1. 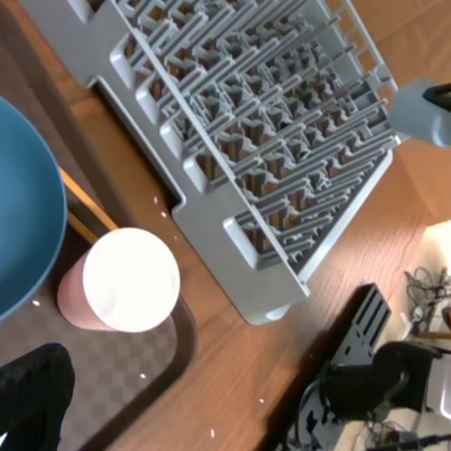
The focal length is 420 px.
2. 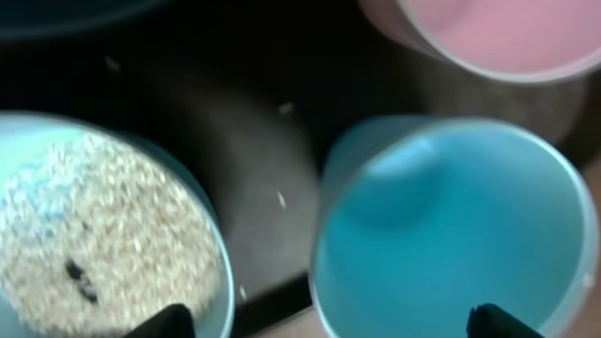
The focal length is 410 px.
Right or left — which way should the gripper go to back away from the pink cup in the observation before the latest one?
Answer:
Right
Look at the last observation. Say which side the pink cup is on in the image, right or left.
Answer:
Right
